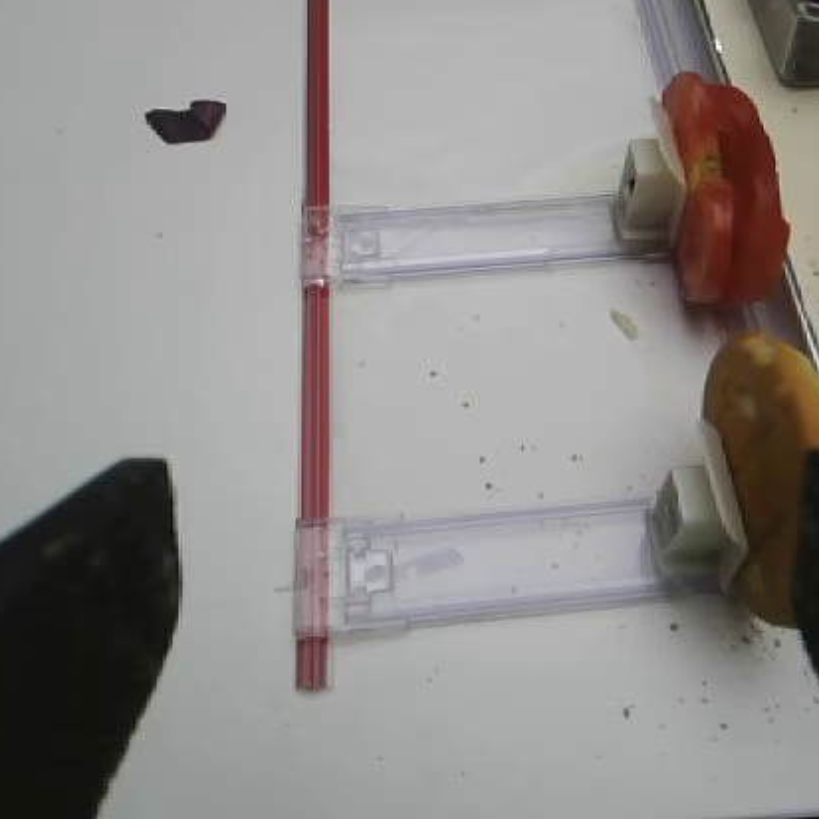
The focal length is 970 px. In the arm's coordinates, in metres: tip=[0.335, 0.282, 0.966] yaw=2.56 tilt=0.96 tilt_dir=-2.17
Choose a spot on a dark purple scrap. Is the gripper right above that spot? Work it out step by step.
Dark purple scrap: at (195, 123)
Spot straight below the gripper: (460, 772)
Offset right in the image: about -0.124 m
Offset up in the image: about 0.270 m
Image right, in the arm's axes = (cos(yaw), sin(yaw)) = (cos(2.56), sin(2.56)) = (-0.836, 0.549)
Image up, in the arm's axes = (-sin(yaw), cos(yaw)) = (-0.549, -0.836)
Move = offset right * image right + offset up * image up = -0.124 * (-0.836, 0.549) + 0.270 * (-0.549, -0.836) = (-0.045, -0.294) m
Goal = tip + move = (0.335, 0.282) + (-0.045, -0.294) = (0.290, -0.012) m
Distance to move = sqrt((-0.045)^2 + (-0.294)^2) = 0.297 m
Lined up (within 0.02 m)? 0.297 >= 0.02, so no
